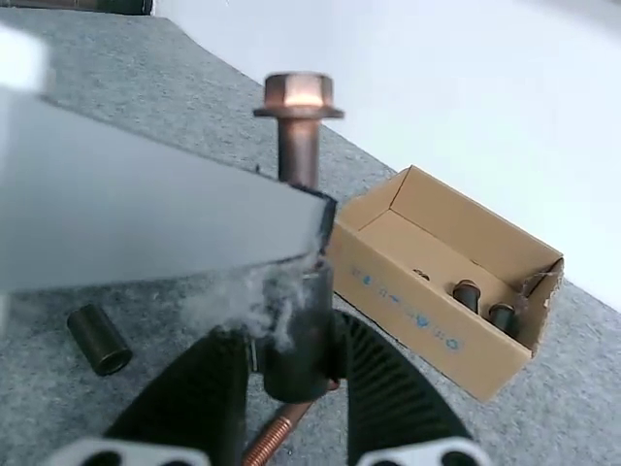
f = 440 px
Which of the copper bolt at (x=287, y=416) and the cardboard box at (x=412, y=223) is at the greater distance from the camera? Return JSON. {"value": "cardboard box"}
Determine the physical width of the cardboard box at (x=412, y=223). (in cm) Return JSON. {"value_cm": 15.2}
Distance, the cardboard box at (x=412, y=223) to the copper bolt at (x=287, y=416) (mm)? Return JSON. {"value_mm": 247}
